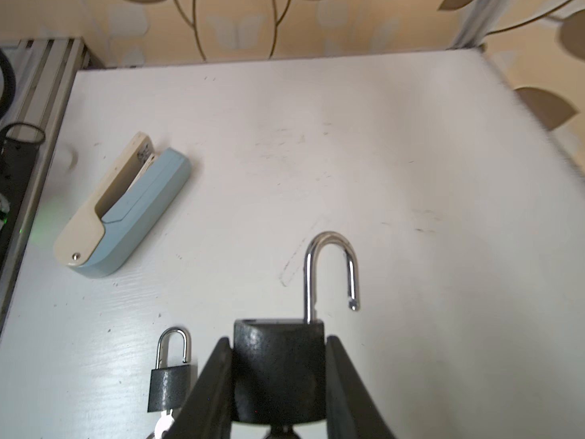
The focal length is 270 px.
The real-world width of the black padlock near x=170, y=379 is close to 3 centimeters.
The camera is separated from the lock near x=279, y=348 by 9 centimeters.
